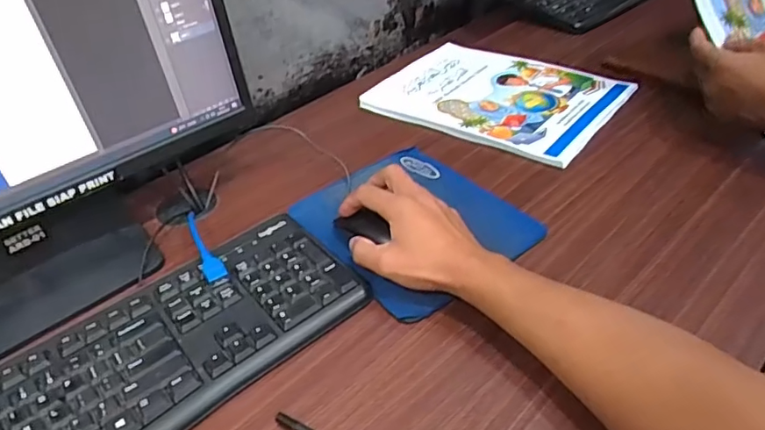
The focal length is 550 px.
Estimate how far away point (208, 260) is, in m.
0.50
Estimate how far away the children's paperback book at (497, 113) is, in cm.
72.1
